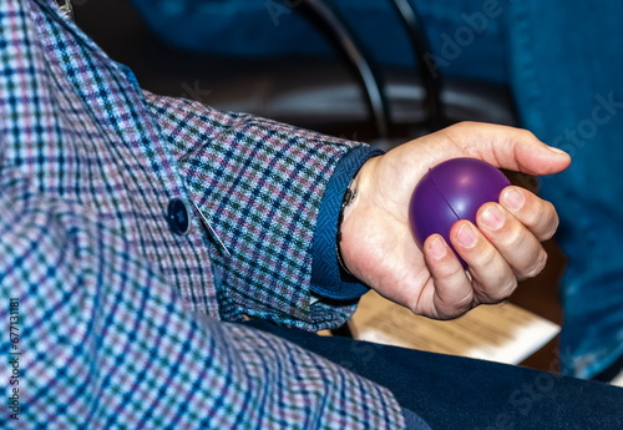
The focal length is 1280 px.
Estimate the camera's range to the shirt cuff. (in centimeters) Roughly is fine. Format: JSON
Answer:
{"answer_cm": 81}
How much extra distance from the camera does the surface at column 130, row 147 have compared with the surface at column 28, row 338, in centimeters? Roughly is fine. Format: JSON
Answer:
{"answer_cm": 12}
The purple stress ball located at column 452, row 196 — depth, in centimeters? Roughly is fine. Format: JSON
Answer:
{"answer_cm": 80}
What distance separates the shirt cuff located at column 329, row 231 from the purple stress ball located at column 452, row 196, in centimeters? Roughly is fine. Format: JSON
Answer:
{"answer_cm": 8}
